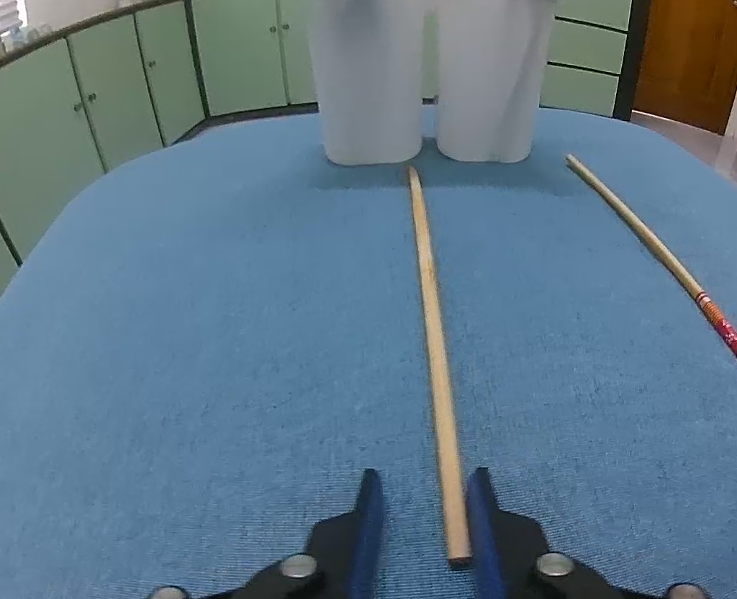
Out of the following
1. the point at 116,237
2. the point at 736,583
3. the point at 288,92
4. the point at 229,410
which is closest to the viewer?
the point at 736,583

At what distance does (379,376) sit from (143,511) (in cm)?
9.5

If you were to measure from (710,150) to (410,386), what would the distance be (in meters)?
2.589

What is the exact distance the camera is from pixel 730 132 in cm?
202.1

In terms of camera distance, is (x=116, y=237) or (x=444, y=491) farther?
(x=116, y=237)

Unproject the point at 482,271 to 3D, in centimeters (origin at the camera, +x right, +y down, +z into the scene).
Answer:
(5.0, -1.3, 19.3)

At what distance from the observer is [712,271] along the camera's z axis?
0.616 ft

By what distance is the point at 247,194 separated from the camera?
0.270 metres

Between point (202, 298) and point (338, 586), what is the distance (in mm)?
155

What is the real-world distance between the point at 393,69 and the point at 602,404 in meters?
0.215

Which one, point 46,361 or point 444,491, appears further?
point 46,361

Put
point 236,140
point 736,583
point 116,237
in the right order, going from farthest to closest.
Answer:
point 236,140 → point 116,237 → point 736,583

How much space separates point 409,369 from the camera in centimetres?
15.4

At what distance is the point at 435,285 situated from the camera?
0.182m

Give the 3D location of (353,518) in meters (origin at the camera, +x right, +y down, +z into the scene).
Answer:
(-0.004, 0.049, 0.092)

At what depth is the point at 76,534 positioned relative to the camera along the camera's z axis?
113 millimetres

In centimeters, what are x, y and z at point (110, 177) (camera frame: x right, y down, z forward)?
(-24.2, -12.1, 35.2)

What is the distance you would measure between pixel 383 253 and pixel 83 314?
16.1 centimetres

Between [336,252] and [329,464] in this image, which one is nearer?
[329,464]

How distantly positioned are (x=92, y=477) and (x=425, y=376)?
0.129 metres

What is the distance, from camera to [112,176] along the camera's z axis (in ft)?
1.154

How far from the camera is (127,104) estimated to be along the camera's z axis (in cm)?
149.0

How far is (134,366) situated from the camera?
168mm
